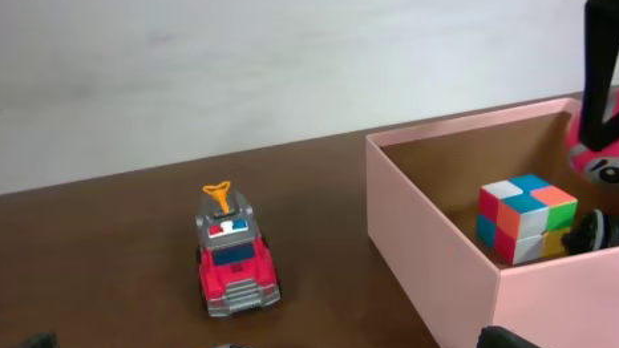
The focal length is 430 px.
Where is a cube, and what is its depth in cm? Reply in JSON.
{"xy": [528, 210], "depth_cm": 32.9}
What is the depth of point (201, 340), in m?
0.331
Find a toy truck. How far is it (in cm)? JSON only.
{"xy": [241, 287], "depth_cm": 32.7}
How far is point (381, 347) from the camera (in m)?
0.304
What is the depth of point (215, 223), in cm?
33.6
